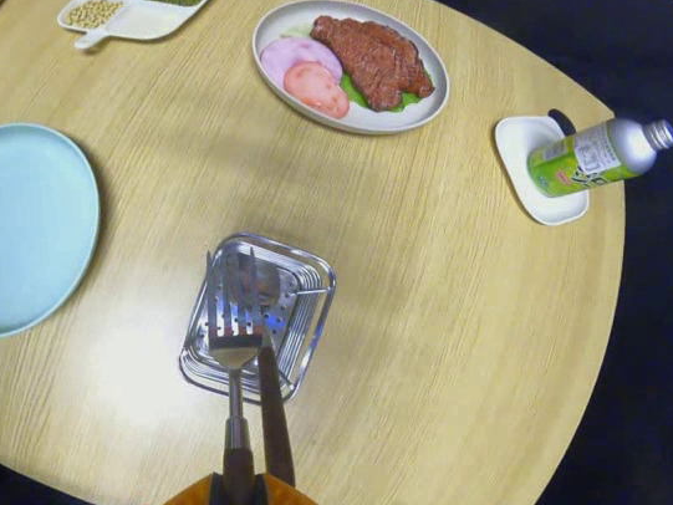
Question: Of the wooden table at 453,345 and the light blue plate at 3,228, which lies nearer to the camera? Use a full sentence.
Answer: When the wooden table at 453,345 and the light blue plate at 3,228 are compared by distance to the camera, the closer is the light blue plate.

Question: What's the depth to the surface at 431,443? [metres] Use a full sentence.
Answer: The distance between the lens and the surface at 431,443 is 0.349 metres.

Question: From where the camera sits, does the surface at 97,214 lie nearer than the surface at 382,372? Return a boolean.
Answer: true

Question: How far is the wooden table at 453,345 away from the light blue plate at 3,228? [metres] Use a full sentence.
Answer: Taking depth into account, the wooden table at 453,345 and the light blue plate at 3,228 are 0.429 metres apart.

Question: Which is closer to where the photo was taken from, the surface at 31,458 or the surface at 44,97? Use a full sentence.
Answer: From the camera's viewpoint, the closer of the surface at 31,458 and the surface at 44,97 is the surface at 31,458.

Question: Report the depth value at the surface at 383,311. [metres] Use a full sentence.
Answer: The range from the camera to the surface at 383,311 is 0.353 metres.

